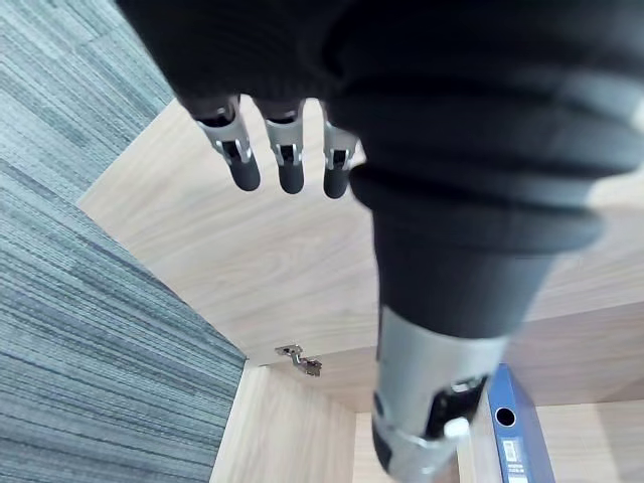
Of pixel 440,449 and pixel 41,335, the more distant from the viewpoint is pixel 41,335.
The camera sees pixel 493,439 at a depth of 43.4 cm.
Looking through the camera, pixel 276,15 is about 5.0 cm away.
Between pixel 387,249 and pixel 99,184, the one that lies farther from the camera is pixel 99,184.
